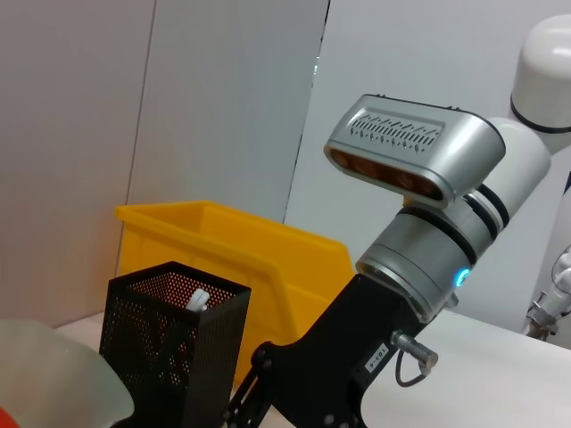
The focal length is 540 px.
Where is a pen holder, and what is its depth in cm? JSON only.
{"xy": [173, 354], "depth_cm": 34.1}
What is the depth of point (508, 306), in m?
0.80
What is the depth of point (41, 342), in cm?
37.7
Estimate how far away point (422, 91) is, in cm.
81.5
